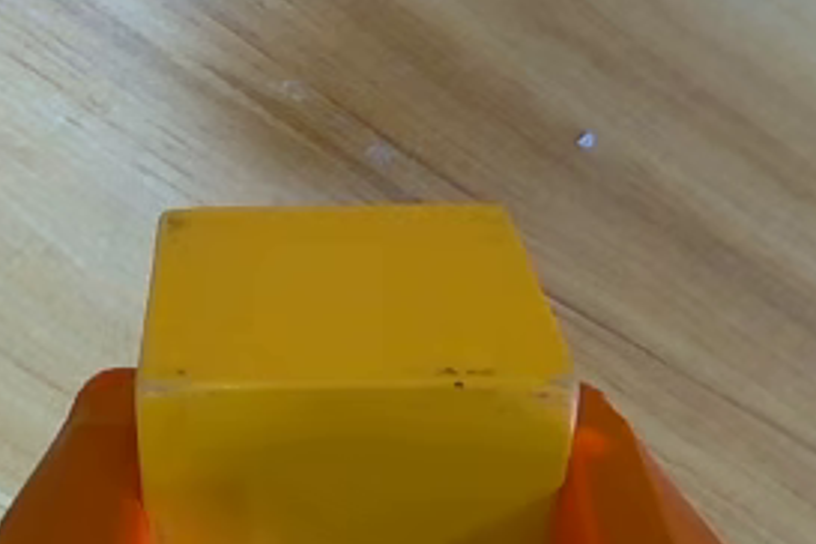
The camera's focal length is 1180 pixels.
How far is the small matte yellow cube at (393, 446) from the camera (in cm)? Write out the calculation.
Actual span ≈ 4.1 cm
Edges: (142, 451), (569, 443)
Span in the image = √((569 - 142)² + (451 - 443)²) = 427 px
Distance = focal length × actual span / span in the image = 1180 × 4.1 / 427 = 11.3 cm
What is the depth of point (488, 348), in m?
0.11
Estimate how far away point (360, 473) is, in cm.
11.4
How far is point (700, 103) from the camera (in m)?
0.20
